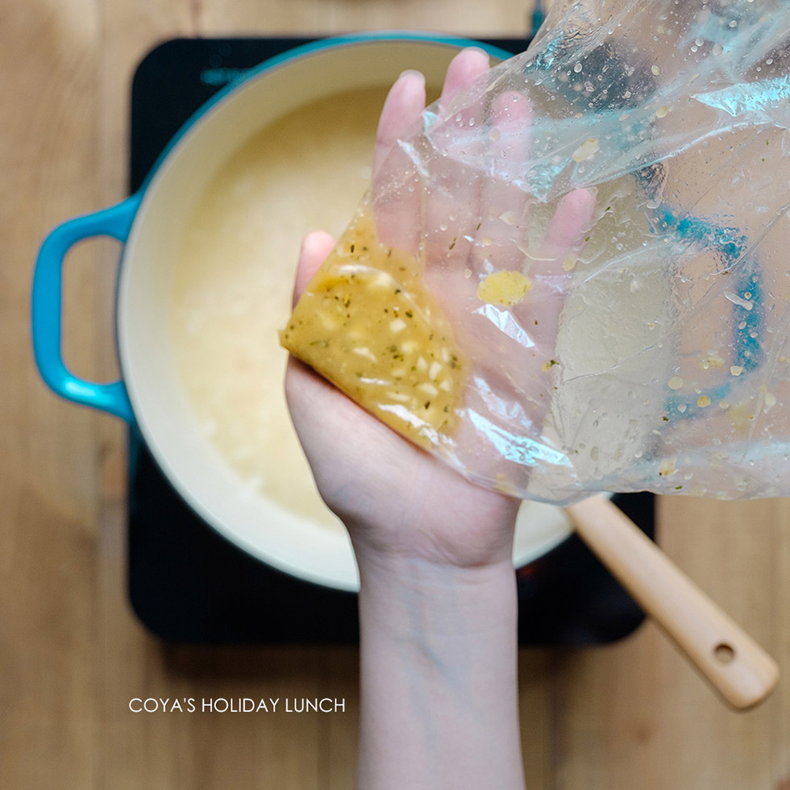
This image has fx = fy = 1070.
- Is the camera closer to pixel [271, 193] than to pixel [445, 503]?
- Nope
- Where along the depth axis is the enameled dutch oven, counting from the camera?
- 53.0 cm
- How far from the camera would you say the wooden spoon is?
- 48.1 cm
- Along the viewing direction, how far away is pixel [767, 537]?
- 56.1 cm
